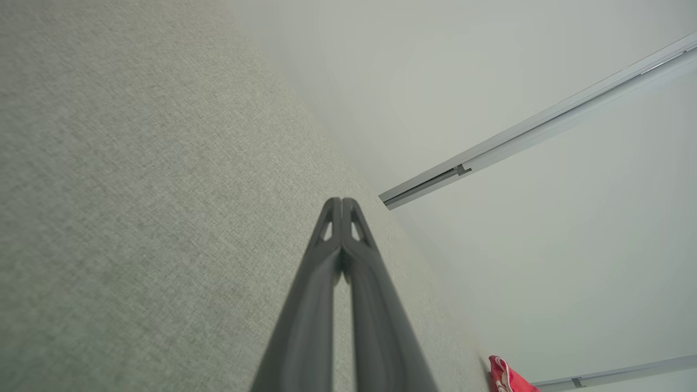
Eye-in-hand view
Q: More than 600 mm between the camera and point (283, 108)? Reply YES or NO.
A: NO
Q: Say how far point (526, 291) is from point (298, 69). Tell me briefly.
A: Straight-line distance, point (526, 291) to point (298, 69): 980 mm.
Q: How far away does point (298, 69) sit from the point where this was shot? Answer in a sentence.
A: From the viewpoint of this photo, point (298, 69) is 667 mm away.
Q: Work out whether point (526, 291) or point (577, 174) is the more distant one. Answer in a sentence.
A: Ranking point (526, 291) and point (577, 174) by depth, the farther comes out as point (526, 291).
Q: What's the 3D distance point (283, 108) to point (290, 54)? Answer in a sentence.
A: Point (283, 108) and point (290, 54) are 400 mm apart.
Q: So how far away from us is point (273, 249) in this picture? Answer in a sentence.
A: From the lens, point (273, 249) is about 202 mm away.
